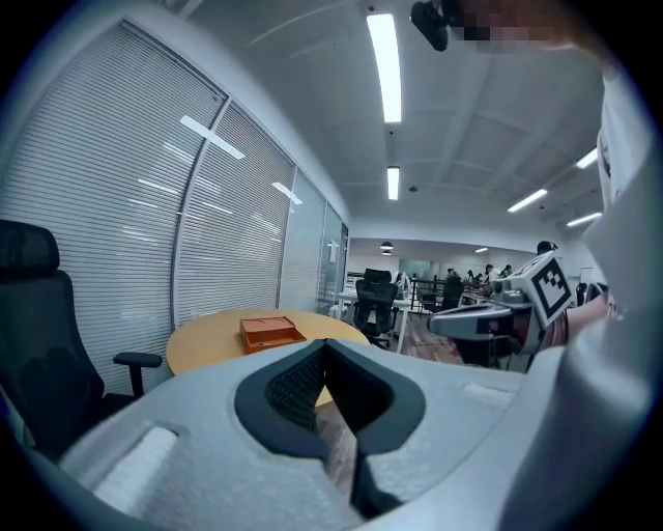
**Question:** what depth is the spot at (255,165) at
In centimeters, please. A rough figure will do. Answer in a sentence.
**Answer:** Looking through the camera, the spot at (255,165) is about 123 centimeters away.

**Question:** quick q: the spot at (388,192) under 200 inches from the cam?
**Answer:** yes

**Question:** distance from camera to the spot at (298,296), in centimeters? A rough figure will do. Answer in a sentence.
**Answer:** The range from the camera to the spot at (298,296) is 217 centimeters.

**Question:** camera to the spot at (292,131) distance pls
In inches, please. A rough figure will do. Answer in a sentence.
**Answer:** The spot at (292,131) lies at roughly 64 inches from the camera.

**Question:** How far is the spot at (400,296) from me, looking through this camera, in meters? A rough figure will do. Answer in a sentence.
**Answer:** The spot at (400,296) lies at roughly 2.22 meters from the camera.

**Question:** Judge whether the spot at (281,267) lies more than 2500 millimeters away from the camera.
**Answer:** no

